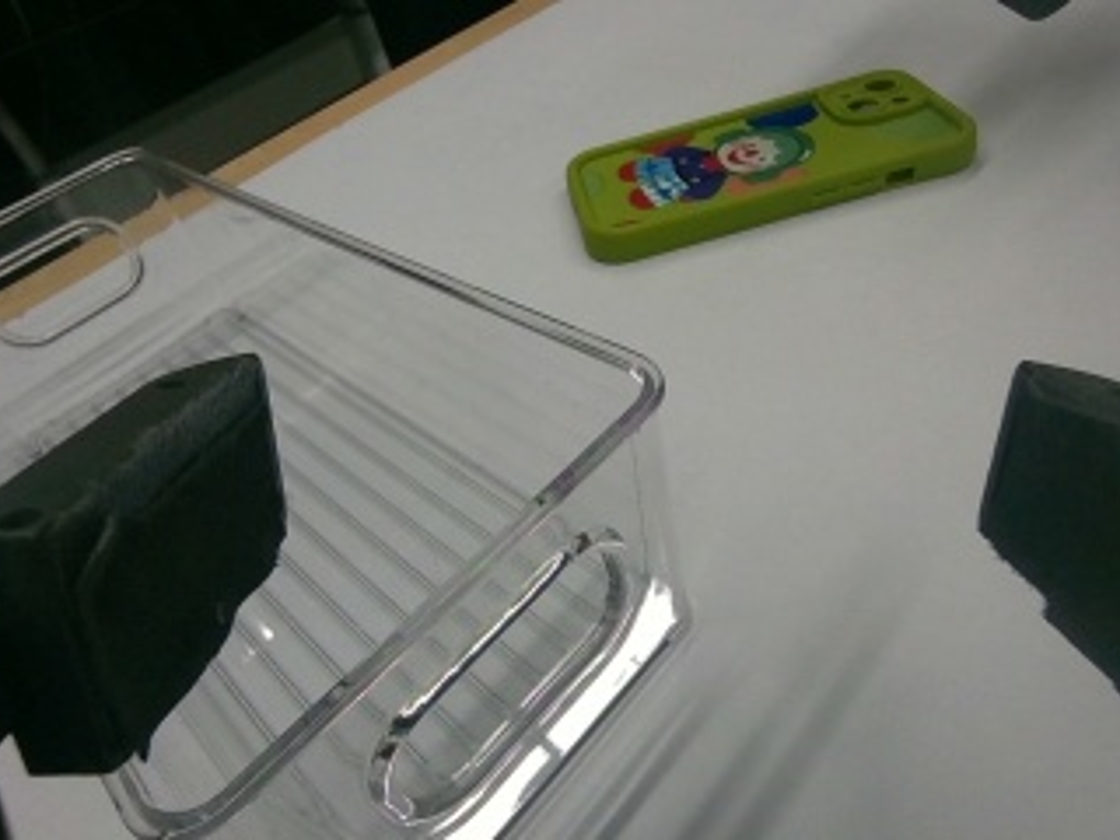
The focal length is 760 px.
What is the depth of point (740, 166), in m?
0.298
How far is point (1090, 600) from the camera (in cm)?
7.7
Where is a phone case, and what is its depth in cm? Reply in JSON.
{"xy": [705, 180], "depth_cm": 29.6}
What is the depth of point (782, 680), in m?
0.162
